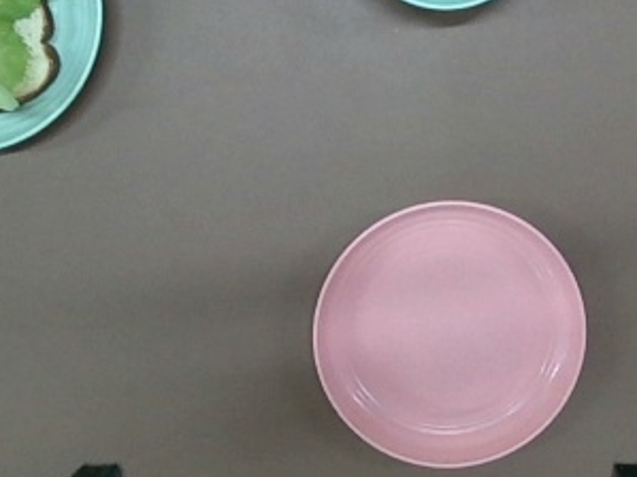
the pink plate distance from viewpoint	61.6 centimetres
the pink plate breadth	19.7 centimetres
